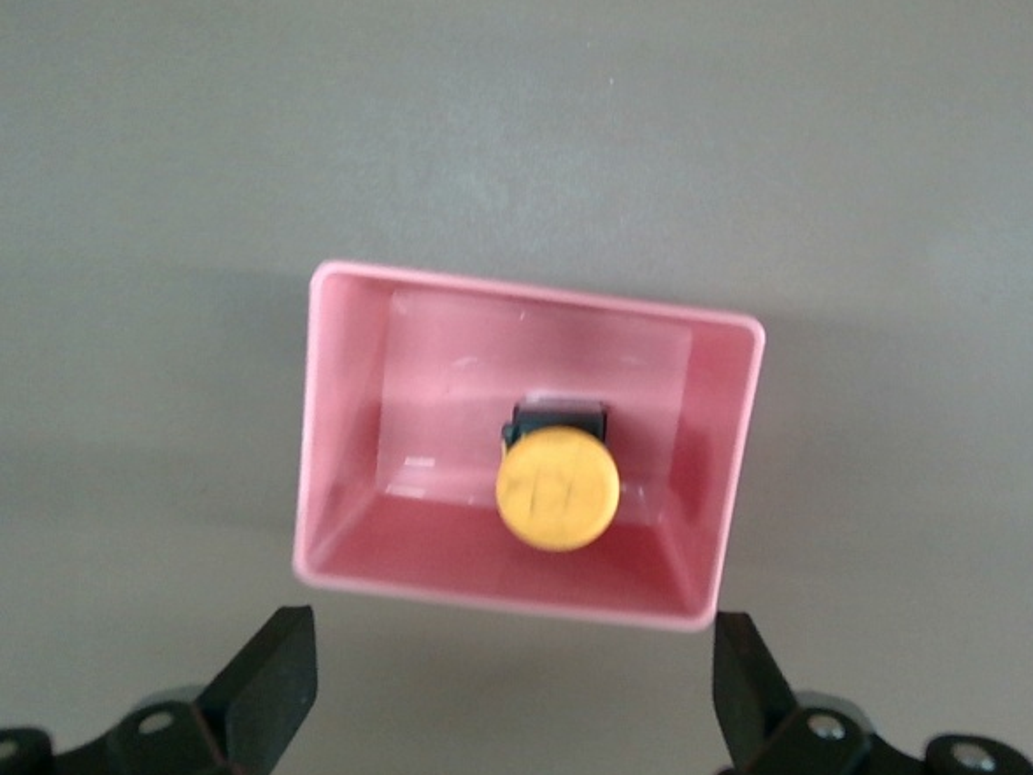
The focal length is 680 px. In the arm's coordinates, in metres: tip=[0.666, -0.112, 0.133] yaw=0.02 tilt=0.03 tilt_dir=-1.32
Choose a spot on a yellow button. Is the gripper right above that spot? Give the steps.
Yellow button: pixel (558, 479)
Spot straight below the gripper: (528, 547)
Gap right in the image ≈ 0.009 m
Gap up in the image ≈ 0.022 m
Image right, in the arm's axes = (cos(yaw), sin(yaw)) = (cos(0.02), sin(0.02)) = (1.000, 0.020)
Image up, in the arm's axes = (-sin(yaw), cos(yaw)) = (-0.020, 1.000)
Move = gap right * image right + gap up * image up = 0.009 * (1.000, 0.020) + 0.022 * (-0.020, 1.000) = (0.009, 0.022) m
Target = tip + move = (0.666, -0.112) + (0.009, 0.022) = (0.675, -0.090) m
Length of the move = sqrt(0.009^2 + 0.022^2) = 0.024 m
Lined up (within 0.02 m)? 0.024 >= 0.02, so no
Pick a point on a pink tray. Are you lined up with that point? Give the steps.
Pink tray: pixel (423, 360)
Spot straight below the gripper: (528, 547)
Gap right in the image ≈ -0.046 m
Gap up in the image ≈ 0.051 m
Image right, in the arm's axes = (cos(yaw), sin(yaw)) = (cos(0.02), sin(0.02)) = (1.000, 0.020)
Image up, in the arm's axes = (-sin(yaw), cos(yaw)) = (-0.020, 1.000)
Move = gap right * image right + gap up * image up = -0.046 * (1.000, 0.020) + 0.051 * (-0.020, 1.000) = (-0.047, 0.050) m
Target = tip + move = (0.666, -0.112) + (-0.047, 0.050) = (0.619, -0.062) m
Length of the move = sqrt((-0.047)^2 + 0.050^2) = 0.069 m
Lined up (within 0.02 m)? 0.069 >= 0.02, so no
